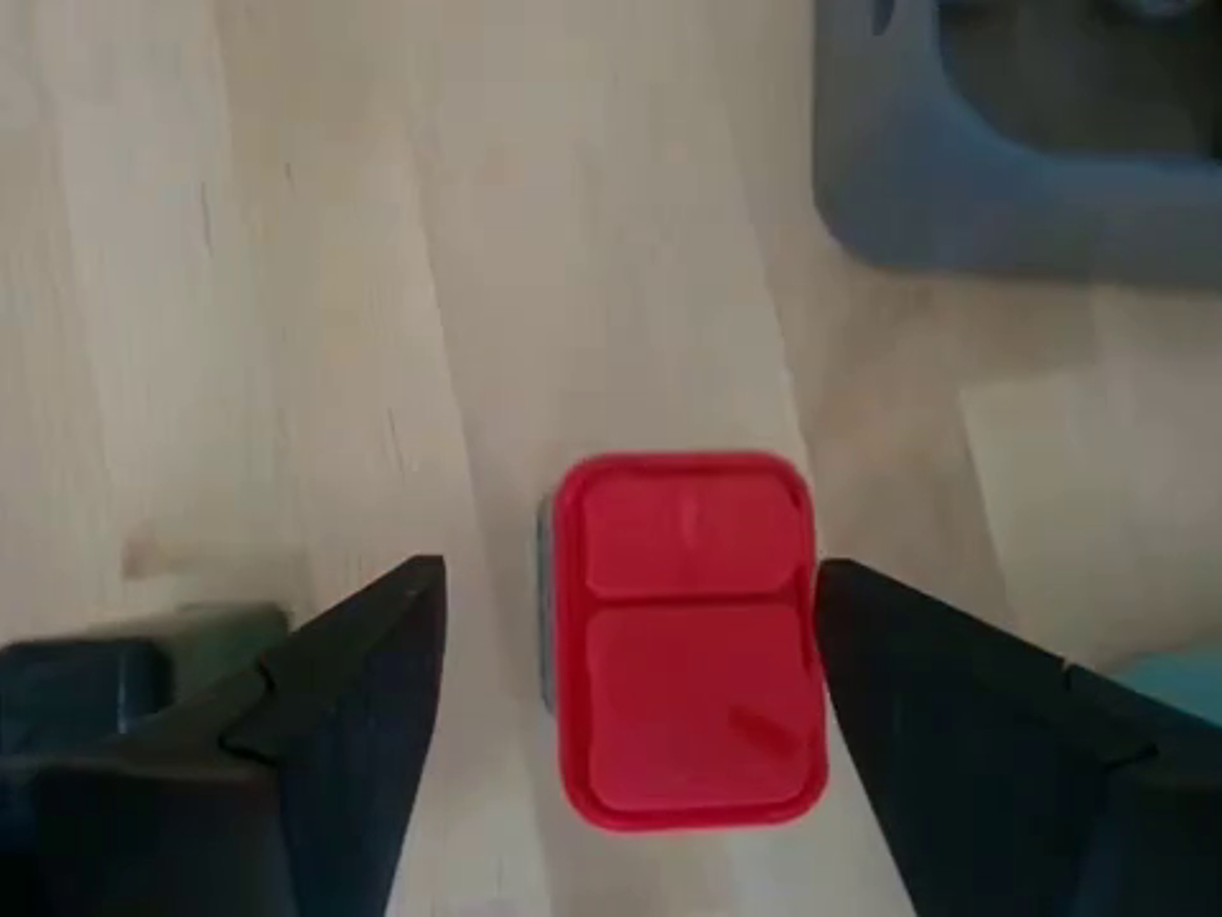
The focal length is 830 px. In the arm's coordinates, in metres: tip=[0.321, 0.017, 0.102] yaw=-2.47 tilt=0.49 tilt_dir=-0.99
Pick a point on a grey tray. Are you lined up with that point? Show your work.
Grey tray: pixel (1075, 179)
Going straight down, the gripper lands at: (611, 586)
Gap right in the picture: about 0.093 m
Gap up in the picture: about 0.079 m
Picture right, in the arm's axes = (cos(yaw), sin(yaw)) = (cos(-2.47), sin(-2.47)) = (-0.783, -0.622)
Picture up, in the arm's axes = (-sin(yaw), cos(yaw)) = (0.622, -0.783)
Move = gap right * picture right + gap up * picture up = 0.093 * (-0.783, -0.622) + 0.079 * (0.622, -0.783) = (-0.024, -0.120) m
New position = tip + move = (0.321, 0.017) + (-0.024, -0.120) = (0.297, -0.103) m
Distance to move = sqrt((-0.024)^2 + (-0.120)^2) = 0.122 m
Lined up (within 0.02 m)? 0.122 >= 0.02, so no
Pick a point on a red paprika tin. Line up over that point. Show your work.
Red paprika tin: pixel (686, 640)
Going straight down, the gripper lands at: (611, 586)
Gap right in the picture: about 0.013 m
Gap up in the picture: about -0.009 m
Picture right, in the arm's axes = (cos(yaw), sin(yaw)) = (cos(-2.47), sin(-2.47)) = (-0.783, -0.622)
Picture up, in the arm's axes = (-sin(yaw), cos(yaw)) = (0.622, -0.783)
Move = gap right * picture right + gap up * picture up = 0.013 * (-0.783, -0.622) + (-0.009) * (0.622, -0.783) = (-0.016, -0.001) m
New position = tip + move = (0.321, 0.017) + (-0.016, -0.001) = (0.305, 0.016) m
Distance to move = sqrt((-0.016)^2 + (-0.001)^2) = 0.016 m
Lined up already (within 0.02 m)? 0.016 < 0.02, so yes
